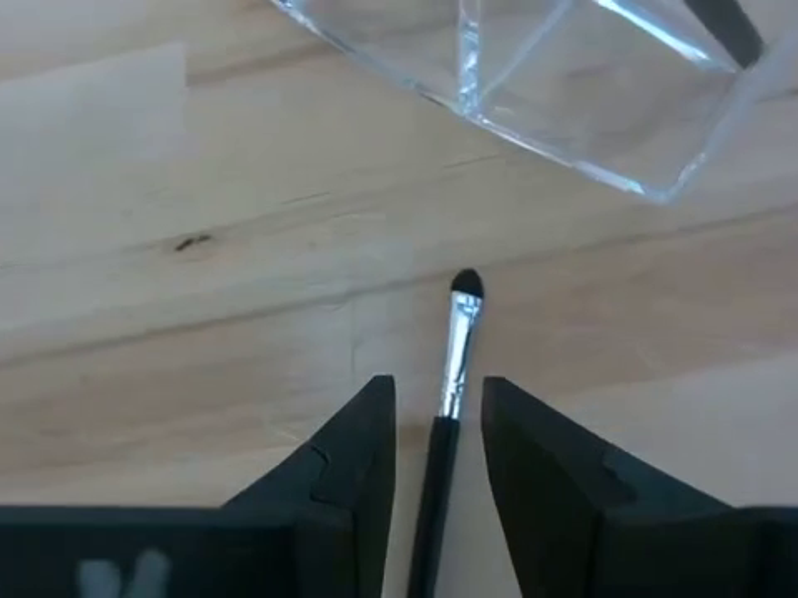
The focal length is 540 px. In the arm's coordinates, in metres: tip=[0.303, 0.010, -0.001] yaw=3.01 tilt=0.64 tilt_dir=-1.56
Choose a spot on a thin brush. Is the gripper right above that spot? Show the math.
Thin brush: pixel (454, 359)
Where the gripper would land: (440, 400)
Error right in the picture ≈ 0.003 m
Error up in the picture ≈ 0.009 m
Picture right, in the arm's axes = (cos(yaw), sin(yaw)) = (cos(3.01), sin(3.01)) = (-0.991, 0.131)
Picture up, in the arm's axes = (-sin(yaw), cos(yaw)) = (-0.131, -0.991)
Move = error right × picture right + error up × picture up = 0.003 × (-0.991, 0.131) + 0.009 × (-0.131, -0.991) = (-0.004, -0.009) m
Target = tip + move = (0.303, 0.010) + (-0.004, -0.009) = (0.299, 0.001) m
Length of the move = √((-0.004)² + (-0.009)²) = 0.010 m
Lined up (within 0.02 m)? 0.010 < 0.02, so yes
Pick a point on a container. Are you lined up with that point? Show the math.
Container: pixel (584, 83)
Where the gripper would land: (440, 400)
Error right in the picture ≈ 0.039 m
Error up in the picture ≈ 0.083 m
Picture right, in the arm's axes = (cos(yaw), sin(yaw)) = (cos(3.01), sin(3.01)) = (-0.991, 0.131)
Picture up, in the arm's axes = (-sin(yaw), cos(yaw)) = (-0.131, -0.991)
Move = error right × picture right + error up × picture up = 0.039 × (-0.991, 0.131) + 0.083 × (-0.131, -0.991) = (-0.050, -0.077) m
Target = tip + move = (0.303, 0.010) + (-0.050, -0.077) = (0.253, -0.067) m
Length of the move = √((-0.050)² + (-0.077)²) = 0.092 m
Lined up (within 0.02 m)? 0.092 ≥ 0.02, so no
